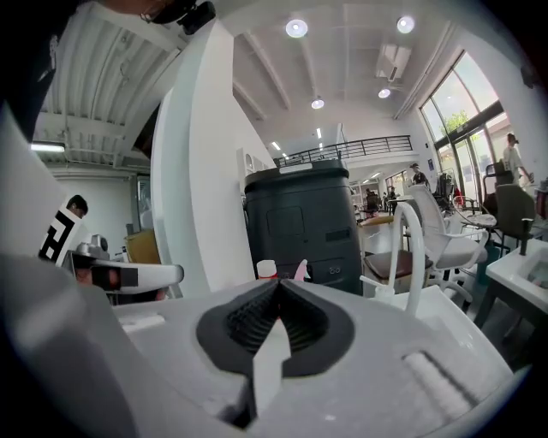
Operator: how far apart the spot at (311, 210) and the point @ (265, 268)
No need to be exact.
Robot: The distance is about 0.31 m.
Operator: Along the viewing direction, how far away is the point @ (265, 268)? No need to be exact.
Robot: Close to 0.39 m.
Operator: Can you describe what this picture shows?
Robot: A wide-angle view from a gripper shows a bright, high-ceilinged workspace with a big dark bin-like container, white walls, chairs, large windows and a few people.
Operator: Depth to the spot at (356, 128), please. No need to be exact.
Robot: I'd say 4.26 m.
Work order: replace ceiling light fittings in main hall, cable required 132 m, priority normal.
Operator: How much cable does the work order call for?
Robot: 132 m
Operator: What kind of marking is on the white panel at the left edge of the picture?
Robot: A black-and-white block pattern
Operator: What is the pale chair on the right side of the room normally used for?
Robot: It is used for sitting on.
